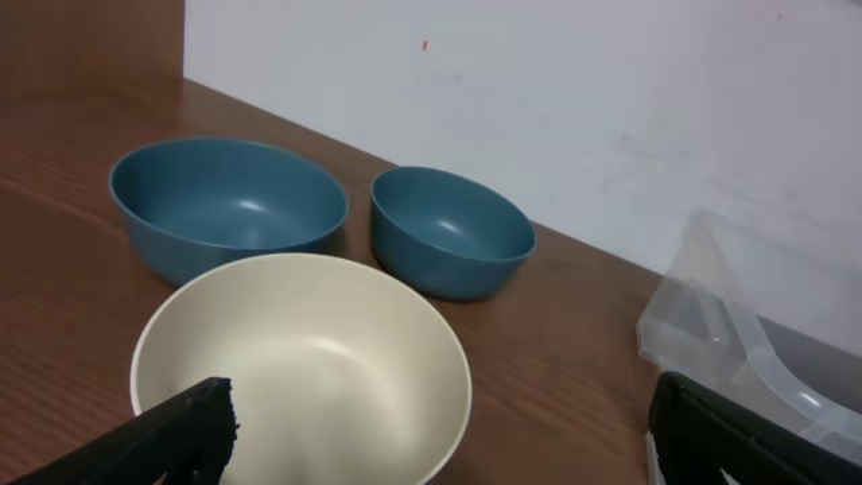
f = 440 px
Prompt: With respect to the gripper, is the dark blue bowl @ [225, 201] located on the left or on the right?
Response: Hmm, left.

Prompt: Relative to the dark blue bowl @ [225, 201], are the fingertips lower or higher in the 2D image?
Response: The fingertips are lower in the 2D image.

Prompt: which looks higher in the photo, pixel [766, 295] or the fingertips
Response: In the photo, pixel [766, 295] appears higher than the fingertips.

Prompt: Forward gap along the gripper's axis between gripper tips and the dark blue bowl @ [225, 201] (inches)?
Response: Looks like 12.1 in.

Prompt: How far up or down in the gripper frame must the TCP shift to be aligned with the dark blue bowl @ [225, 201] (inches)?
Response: It's 2.8 in down in the gripper's frame.

